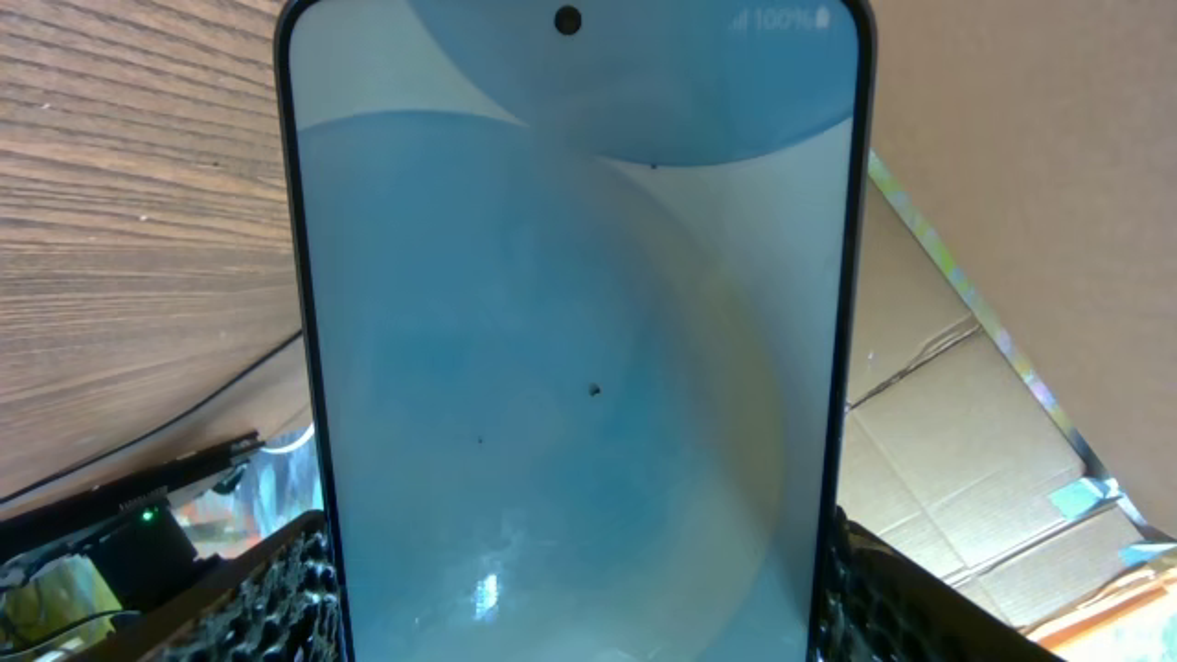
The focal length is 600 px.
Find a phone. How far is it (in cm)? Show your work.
Pixel: (574, 166)
Endpoints: (306, 331), (848, 331)
Apparent size = 848 − 306 = 542 px
True size ≈ 7.4 cm
Distance from the camera = focal length × true size ÷ apparent size = 600 × 7.4 ÷ 542 = 8.2 cm
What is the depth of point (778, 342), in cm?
8.1
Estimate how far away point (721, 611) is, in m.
0.090
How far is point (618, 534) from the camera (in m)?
0.088
